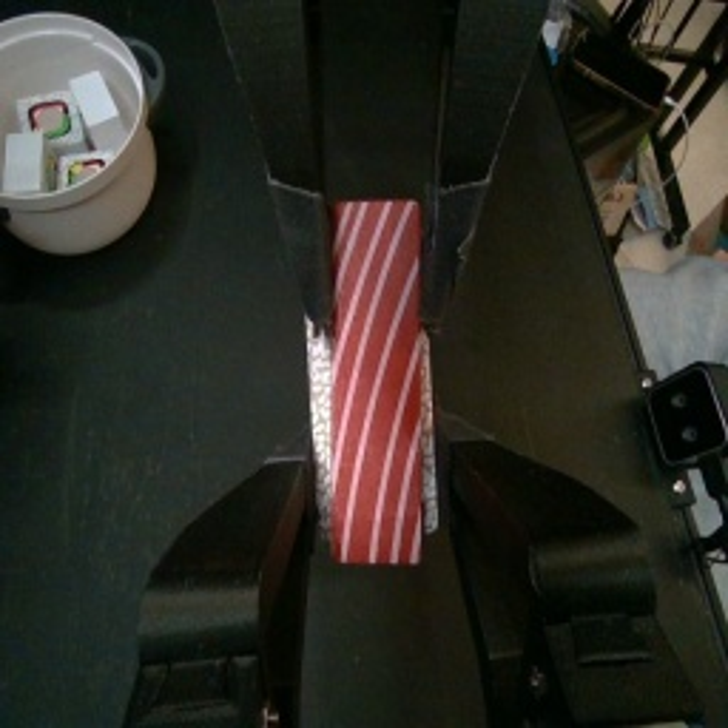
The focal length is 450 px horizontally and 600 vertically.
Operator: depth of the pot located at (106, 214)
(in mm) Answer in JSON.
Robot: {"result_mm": 319}
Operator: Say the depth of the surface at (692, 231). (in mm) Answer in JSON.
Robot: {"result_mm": 1398}
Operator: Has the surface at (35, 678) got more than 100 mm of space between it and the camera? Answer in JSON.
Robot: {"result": true}
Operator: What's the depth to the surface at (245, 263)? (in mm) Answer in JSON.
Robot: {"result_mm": 354}
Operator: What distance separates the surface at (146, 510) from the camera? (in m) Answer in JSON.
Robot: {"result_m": 0.290}
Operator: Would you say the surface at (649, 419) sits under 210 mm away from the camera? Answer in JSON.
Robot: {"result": false}
